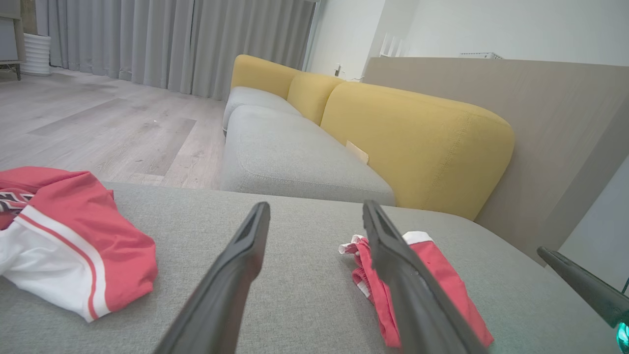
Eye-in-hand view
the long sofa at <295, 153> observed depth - 0.81 m
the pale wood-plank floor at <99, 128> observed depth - 1.45 m
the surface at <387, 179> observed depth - 0.96 m
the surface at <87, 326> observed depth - 0.18 m
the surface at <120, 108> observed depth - 1.91 m
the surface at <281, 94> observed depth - 2.80 m
